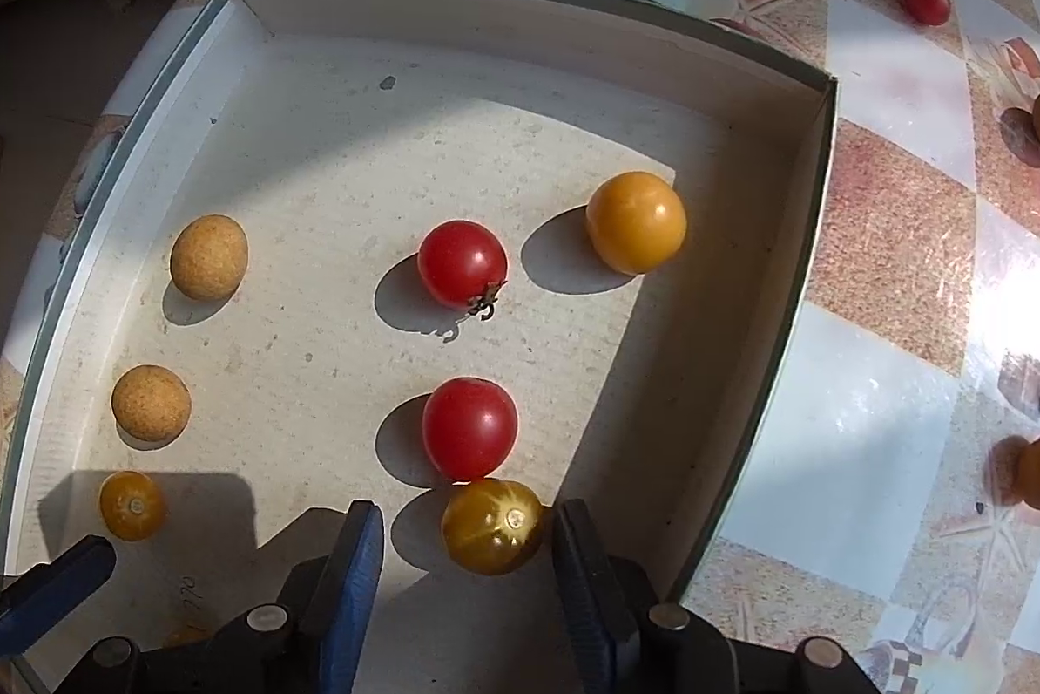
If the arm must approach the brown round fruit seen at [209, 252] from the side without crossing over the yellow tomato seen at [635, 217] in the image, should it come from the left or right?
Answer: left
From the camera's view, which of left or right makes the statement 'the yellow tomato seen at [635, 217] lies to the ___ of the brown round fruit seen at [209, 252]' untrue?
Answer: left
